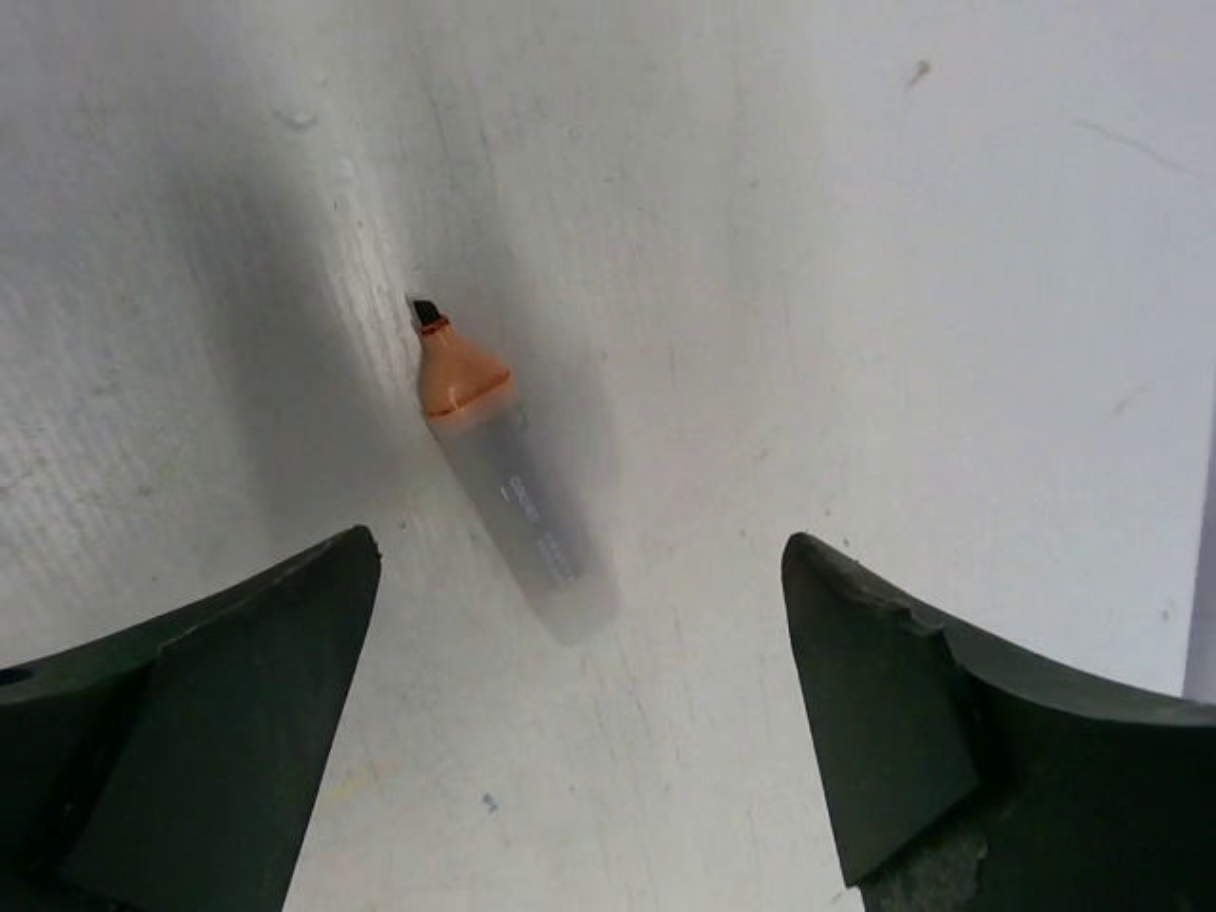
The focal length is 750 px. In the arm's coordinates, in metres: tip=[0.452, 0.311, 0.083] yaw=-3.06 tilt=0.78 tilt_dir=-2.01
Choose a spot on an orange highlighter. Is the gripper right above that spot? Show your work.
Orange highlighter: at (466, 388)
Going straight down, the gripper lands at: (503, 493)
Error right in the image ≈ -0.009 m
Error up in the image ≈ 0.027 m
Image right, in the arm's axes = (cos(yaw), sin(yaw)) = (cos(-3.06), sin(-3.06)) = (-0.997, -0.082)
Image up, in the arm's axes = (-sin(yaw), cos(yaw)) = (0.082, -0.997)
Move = error right * image right + error up * image up = -0.009 * (-0.997, -0.082) + 0.027 * (0.082, -0.997) = (0.011, -0.026) m
Target = tip + move = (0.452, 0.311) + (0.011, -0.026) = (0.463, 0.285) m
Distance to move = sqrt(0.011^2 + (-0.026)^2) = 0.028 m
Lined up (within 0.02 m)? 0.028 >= 0.02, so no
